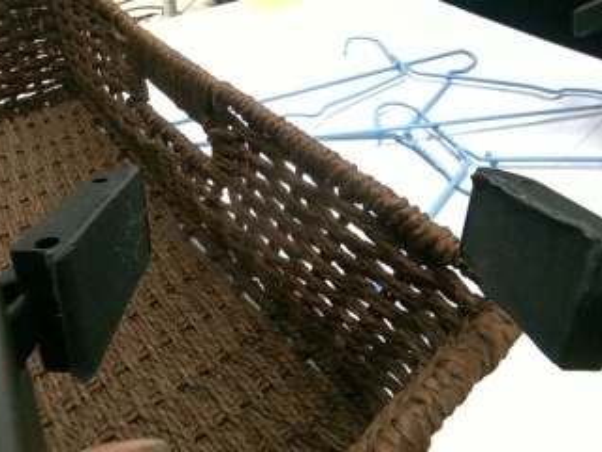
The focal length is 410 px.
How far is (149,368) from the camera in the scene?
0.200 m

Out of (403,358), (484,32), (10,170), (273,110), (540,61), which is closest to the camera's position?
(403,358)

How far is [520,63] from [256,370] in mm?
487

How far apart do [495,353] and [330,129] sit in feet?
0.957

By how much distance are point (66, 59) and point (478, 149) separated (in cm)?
36.4

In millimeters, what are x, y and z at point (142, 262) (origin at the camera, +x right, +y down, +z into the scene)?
(-39, 9, 97)

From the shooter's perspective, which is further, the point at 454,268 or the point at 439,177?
the point at 439,177

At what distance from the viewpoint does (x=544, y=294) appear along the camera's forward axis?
0.077 meters

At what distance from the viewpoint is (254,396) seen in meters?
0.197

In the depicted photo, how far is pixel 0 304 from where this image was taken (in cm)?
5.9

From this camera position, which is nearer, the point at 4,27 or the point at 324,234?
the point at 324,234

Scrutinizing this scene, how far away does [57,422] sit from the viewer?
178 millimetres

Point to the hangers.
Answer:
(446, 104)

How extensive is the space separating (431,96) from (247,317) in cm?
31.4

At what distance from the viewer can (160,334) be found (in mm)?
214

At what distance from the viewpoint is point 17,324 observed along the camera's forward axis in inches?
2.49

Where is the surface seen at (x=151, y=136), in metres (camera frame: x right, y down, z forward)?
(-0.094, -0.056, 0.252)

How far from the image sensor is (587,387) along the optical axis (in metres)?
0.226
